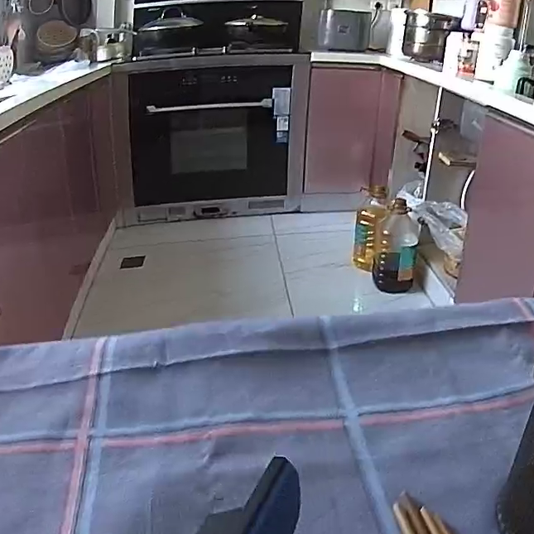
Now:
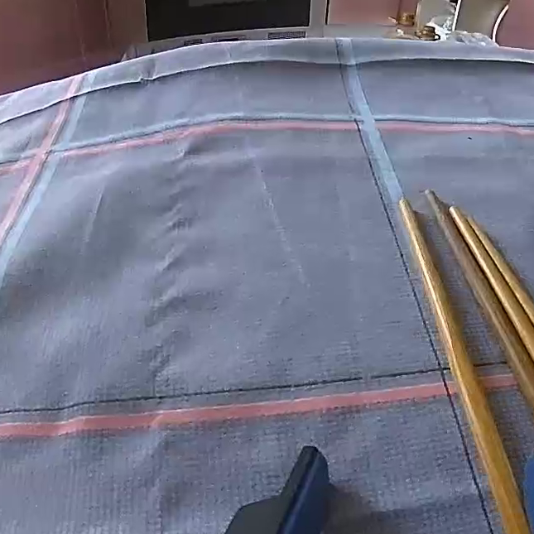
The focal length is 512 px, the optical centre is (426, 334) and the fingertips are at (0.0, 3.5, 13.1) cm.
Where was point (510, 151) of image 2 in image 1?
[469, 434]
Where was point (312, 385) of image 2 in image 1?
out of view
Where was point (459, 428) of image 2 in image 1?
out of view
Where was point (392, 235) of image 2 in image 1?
out of view
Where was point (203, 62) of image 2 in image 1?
[208, 349]
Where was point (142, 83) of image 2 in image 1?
[158, 368]
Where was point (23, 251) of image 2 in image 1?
out of view
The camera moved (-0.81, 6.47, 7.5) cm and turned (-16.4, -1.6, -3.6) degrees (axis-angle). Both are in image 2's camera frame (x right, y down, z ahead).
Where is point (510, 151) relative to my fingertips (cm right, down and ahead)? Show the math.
Match in image 1: (469, 434)
Lens distortion: too large to triangulate
Estimated depth ≈ 24.2 cm
Right of the camera ≈ 4.2 cm
Down from the camera ≈ -9.2 cm
Offset = (right, down, depth) - fingertips = (4.2, -9.2, 24.2) - (0.0, 3.5, 13.1) = (4.2, -12.7, 11.1) cm
If I closed now, would that point be between the fingertips? no
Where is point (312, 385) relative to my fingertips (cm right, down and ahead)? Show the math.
Match in image 1: out of view, so can't triangulate
Estimated depth ≈ 14.2 cm
Right of the camera = (x - centre x) · depth / focal length = (312 - 426) · 14.2 / 512 = -3.2 cm
Down from the camera = (y - centre y) · depth / focal length = (385 - 334) · 14.2 / 512 = 1.4 cm
Offset = (right, down, depth) - fingertips = (-3.2, 1.4, 14.2) - (0.0, 3.5, 13.1) = (-3.2, -2.1, 1.1) cm
If I closed now, would that point be between the fingertips? no
